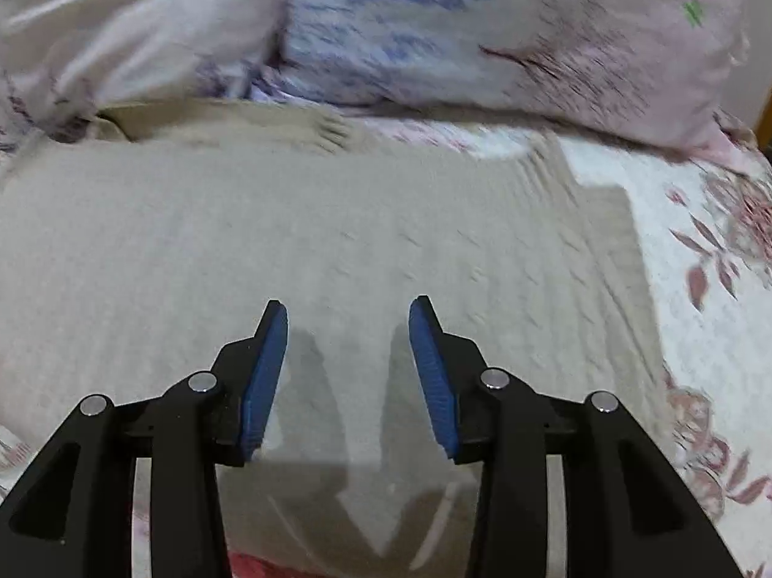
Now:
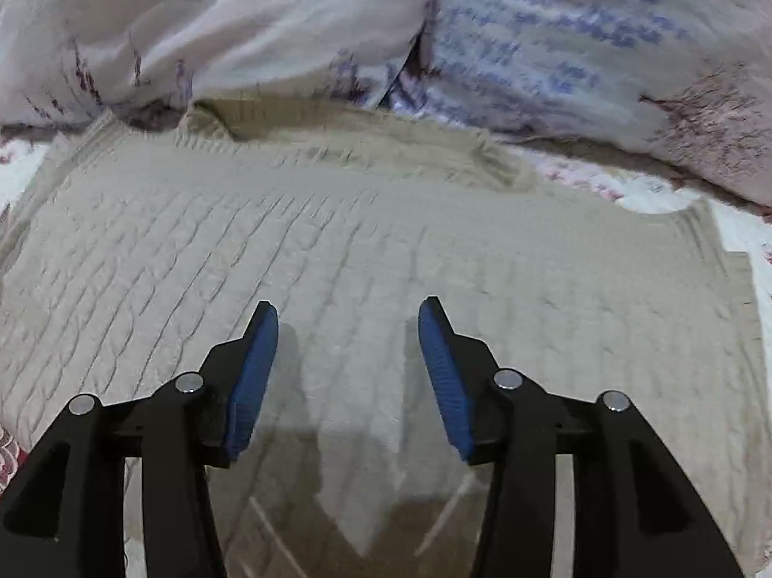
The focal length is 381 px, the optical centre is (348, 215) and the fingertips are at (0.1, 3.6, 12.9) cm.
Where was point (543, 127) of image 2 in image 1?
[395, 96]
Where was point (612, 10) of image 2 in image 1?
out of view
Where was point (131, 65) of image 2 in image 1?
[49, 88]
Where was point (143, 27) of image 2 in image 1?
[55, 55]
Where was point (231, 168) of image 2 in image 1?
[136, 167]
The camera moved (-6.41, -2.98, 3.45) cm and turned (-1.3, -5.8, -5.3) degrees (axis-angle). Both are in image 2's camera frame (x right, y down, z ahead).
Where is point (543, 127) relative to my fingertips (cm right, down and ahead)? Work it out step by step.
In image 1: (395, 96)
Lens distortion: too large to triangulate
Estimated depth ≈ 22.5 cm
Right of the camera ≈ 13.1 cm
Down from the camera ≈ -5.9 cm
Offset = (right, down, depth) - fingertips = (13.1, -5.9, 22.5) - (0.1, 3.6, 12.9) = (13.0, -9.5, 9.6) cm
If I closed now, would that point be between the fingertips? no
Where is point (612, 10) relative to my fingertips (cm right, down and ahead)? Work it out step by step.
In image 1: out of view, so can't triangulate
Estimated depth ≈ 15.6 cm
Right of the camera ≈ 15.3 cm
Down from the camera ≈ -11.9 cm
Offset = (right, down, depth) - fingertips = (15.3, -11.9, 15.6) - (0.1, 3.6, 12.9) = (15.2, -15.5, 2.7) cm
If I closed now, would that point be between the fingertips? no
